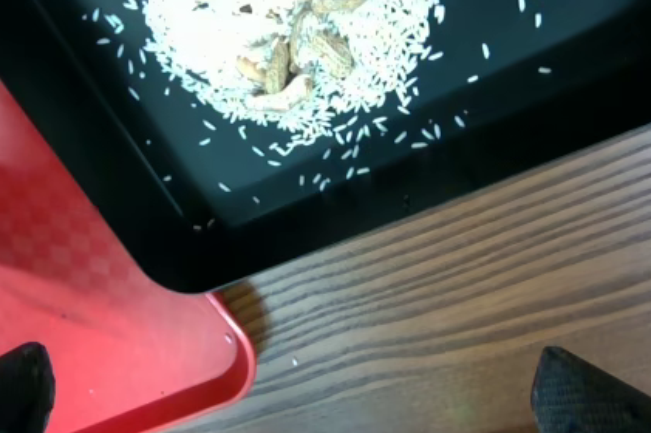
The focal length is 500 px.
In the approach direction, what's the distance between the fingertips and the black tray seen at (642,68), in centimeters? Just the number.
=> 13.2
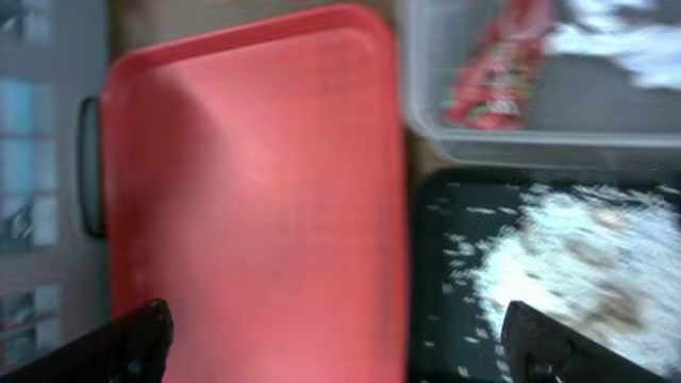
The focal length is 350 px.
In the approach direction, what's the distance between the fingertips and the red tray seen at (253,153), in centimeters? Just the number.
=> 22.4
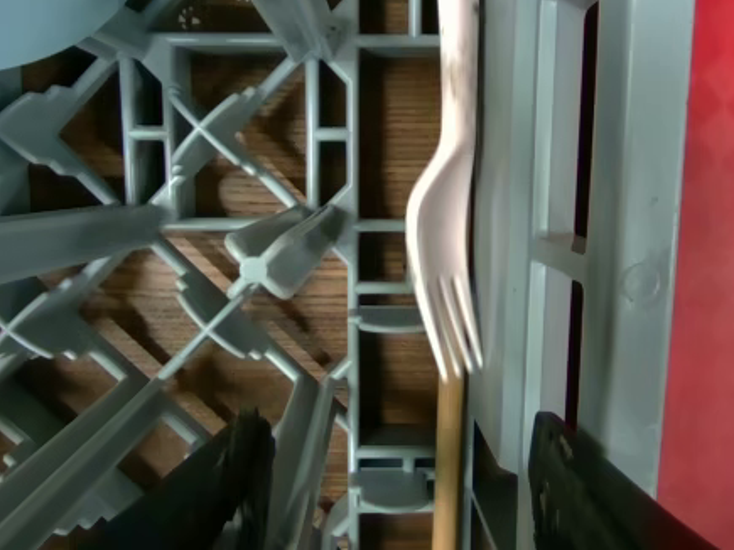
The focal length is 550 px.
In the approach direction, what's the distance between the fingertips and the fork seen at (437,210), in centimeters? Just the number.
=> 5.3
